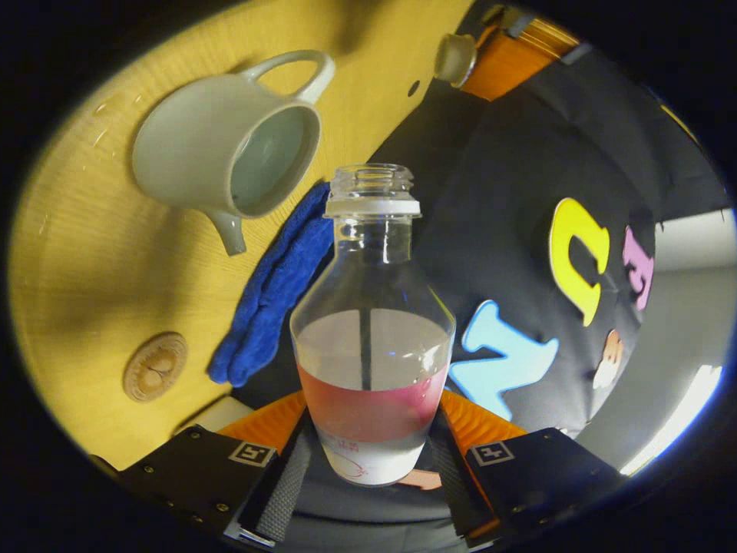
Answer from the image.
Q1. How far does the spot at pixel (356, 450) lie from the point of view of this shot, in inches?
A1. 3.3 inches

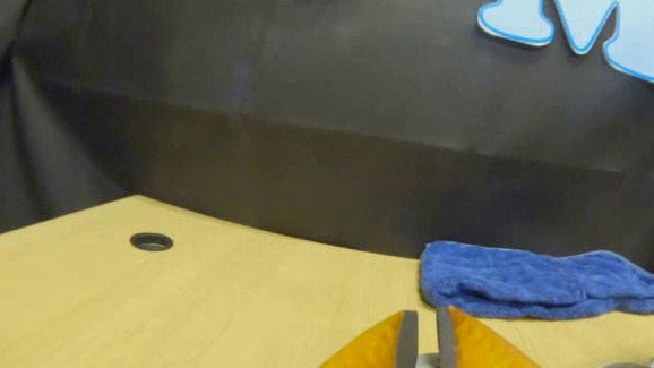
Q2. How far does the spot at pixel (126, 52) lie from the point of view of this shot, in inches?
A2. 20.3 inches

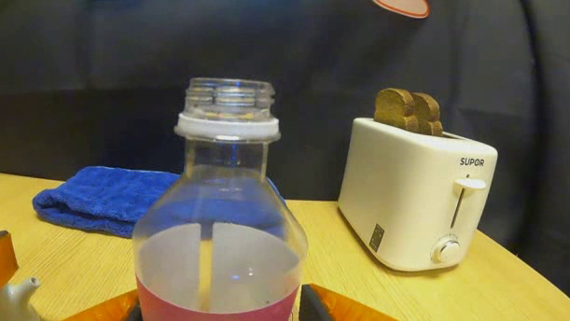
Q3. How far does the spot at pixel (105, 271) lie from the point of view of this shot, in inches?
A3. 8.7 inches

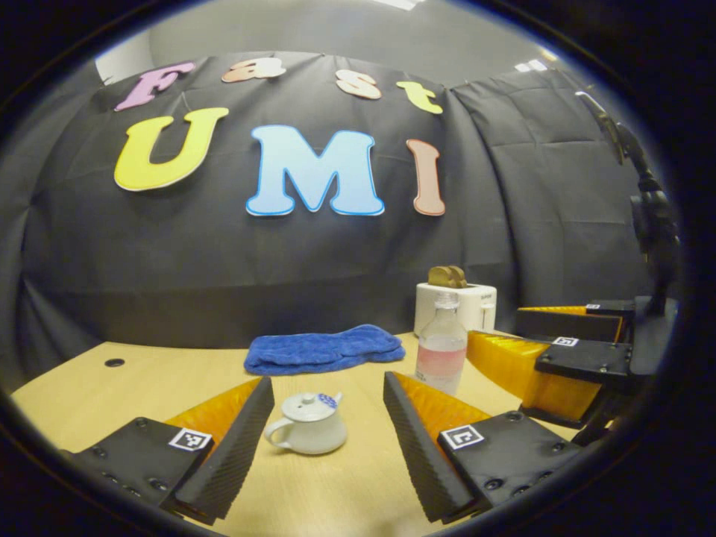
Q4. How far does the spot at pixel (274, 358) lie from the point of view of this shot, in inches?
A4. 16.9 inches

